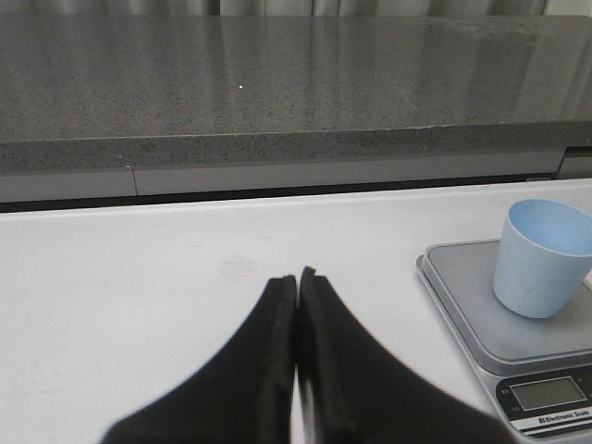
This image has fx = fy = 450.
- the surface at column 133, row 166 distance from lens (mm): 553
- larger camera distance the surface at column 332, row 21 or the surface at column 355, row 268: surface at column 332, row 21
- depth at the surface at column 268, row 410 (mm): 63
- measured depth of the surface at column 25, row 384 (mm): 372
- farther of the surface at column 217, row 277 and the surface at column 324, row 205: surface at column 324, row 205
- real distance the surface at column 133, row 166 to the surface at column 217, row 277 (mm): 182
